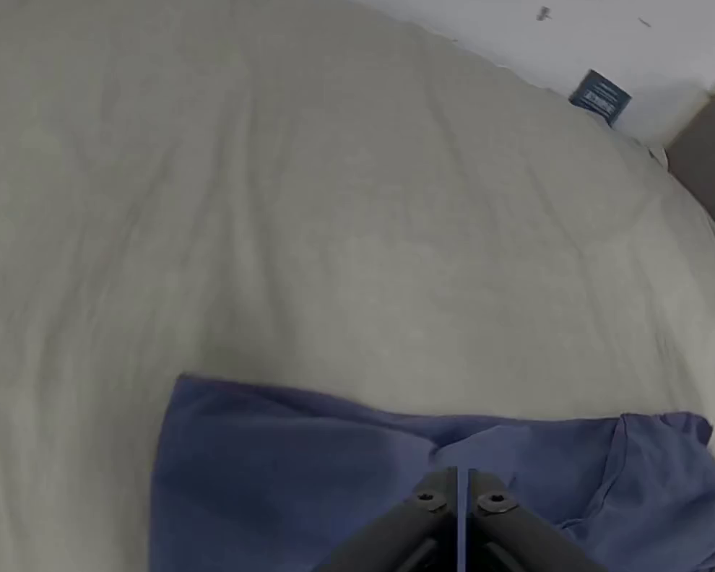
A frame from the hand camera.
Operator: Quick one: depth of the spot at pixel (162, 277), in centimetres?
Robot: 24.8 centimetres
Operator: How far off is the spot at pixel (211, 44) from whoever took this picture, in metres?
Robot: 0.442 metres
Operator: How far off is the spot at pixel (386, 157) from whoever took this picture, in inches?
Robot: 16.2 inches
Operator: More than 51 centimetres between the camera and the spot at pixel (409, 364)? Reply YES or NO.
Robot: NO
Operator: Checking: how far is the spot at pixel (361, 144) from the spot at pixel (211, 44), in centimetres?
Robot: 24.5 centimetres
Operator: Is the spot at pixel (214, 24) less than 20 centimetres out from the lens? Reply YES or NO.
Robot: NO
